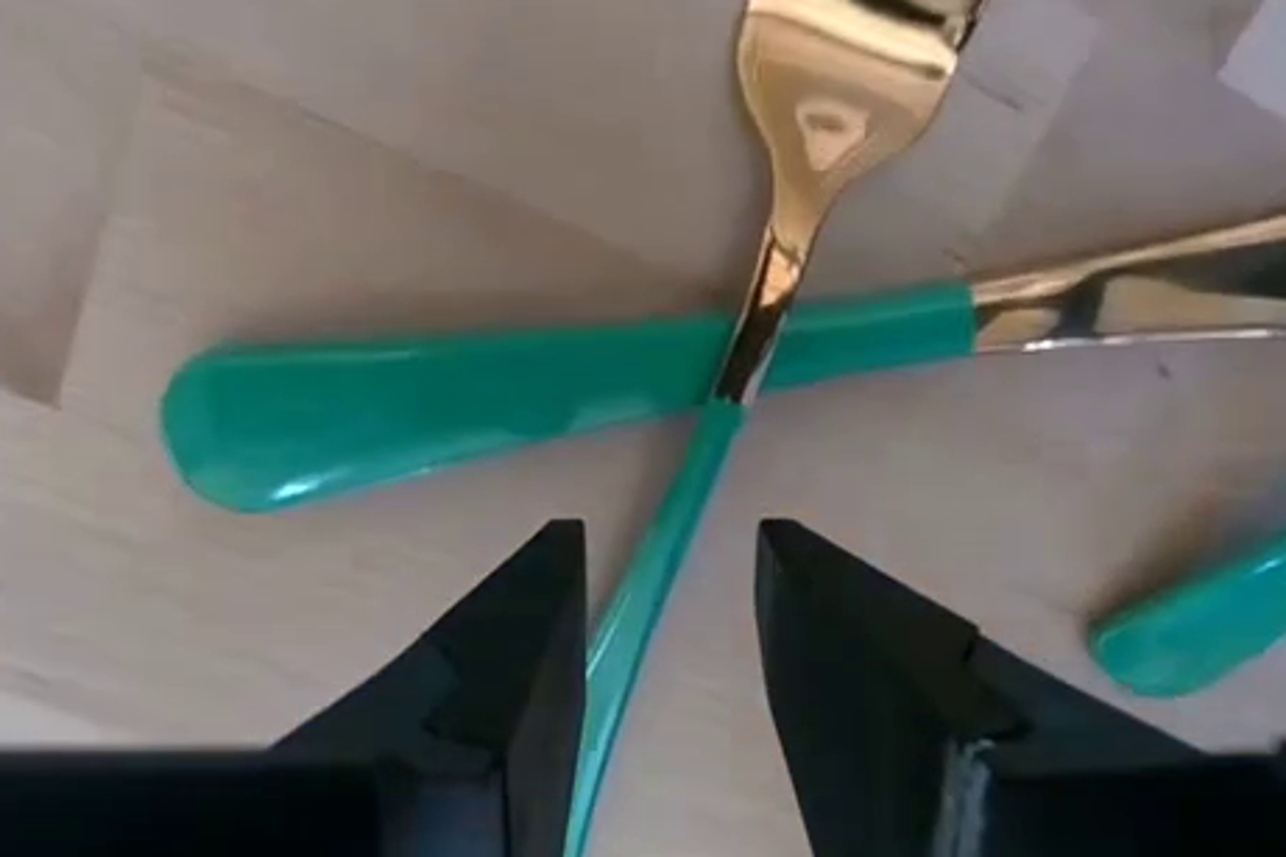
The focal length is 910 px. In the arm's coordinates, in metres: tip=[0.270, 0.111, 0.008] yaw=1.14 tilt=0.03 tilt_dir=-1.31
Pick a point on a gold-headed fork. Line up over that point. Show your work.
Gold-headed fork: pixel (832, 57)
Where the gripper would land: (673, 489)
Error right in the picture ≈ 0.017 m
Error up in the picture ≈ 0.056 m
Picture right, in the arm's axes = (cos(yaw), sin(yaw)) = (cos(1.14), sin(1.14)) = (0.418, 0.909)
Picture up, in the arm's axes = (-sin(yaw), cos(yaw)) = (-0.909, 0.418)
Move = error right × picture right + error up × picture up = 0.017 × (0.418, 0.909) + 0.056 × (-0.909, 0.418) = (-0.044, 0.039) m
New position = tip + move = (0.270, 0.111) + (-0.044, 0.039) = (0.226, 0.150) m
Length of the move = √((-0.044)² + 0.039²) = 0.059 m
Lined up before the move (within 0.02 m)? 0.059 ≥ 0.02, so no
